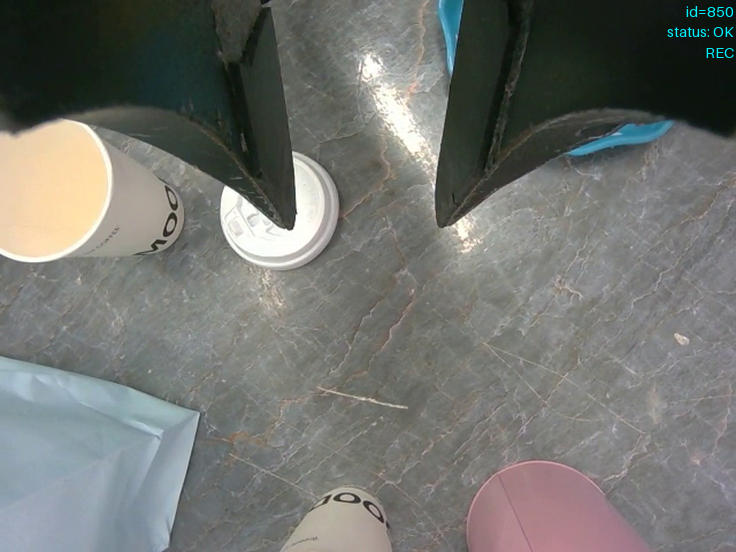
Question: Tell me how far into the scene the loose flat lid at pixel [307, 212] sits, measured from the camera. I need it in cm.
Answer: around 32.8 centimetres

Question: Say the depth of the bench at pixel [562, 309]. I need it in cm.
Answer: around 32.7 centimetres

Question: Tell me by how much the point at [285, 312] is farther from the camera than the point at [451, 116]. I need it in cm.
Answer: around 22.7 centimetres

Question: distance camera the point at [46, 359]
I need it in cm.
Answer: around 37.2 centimetres

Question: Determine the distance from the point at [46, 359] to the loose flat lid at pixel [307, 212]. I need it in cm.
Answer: around 25.6 centimetres

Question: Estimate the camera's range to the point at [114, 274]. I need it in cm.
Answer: around 36.6 centimetres

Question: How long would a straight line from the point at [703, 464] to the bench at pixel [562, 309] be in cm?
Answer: around 14.3 centimetres

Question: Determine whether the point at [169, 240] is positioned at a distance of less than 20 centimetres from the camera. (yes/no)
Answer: no

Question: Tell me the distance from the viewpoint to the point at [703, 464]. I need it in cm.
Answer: around 31.4 centimetres

